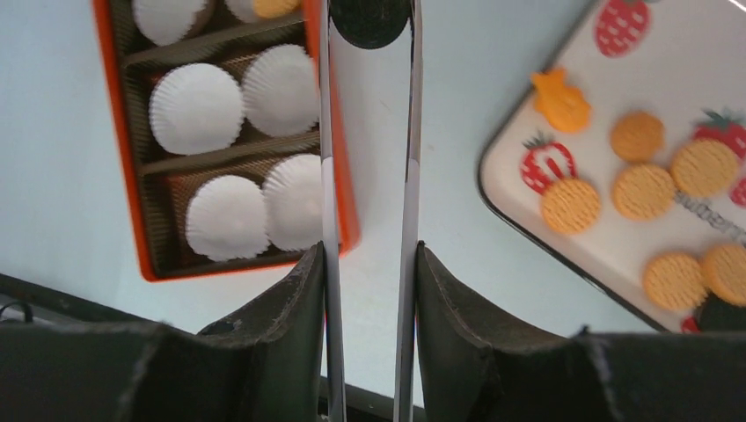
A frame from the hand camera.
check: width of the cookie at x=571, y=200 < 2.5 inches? yes
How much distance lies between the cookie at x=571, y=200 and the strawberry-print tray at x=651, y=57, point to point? ~5.4 inches
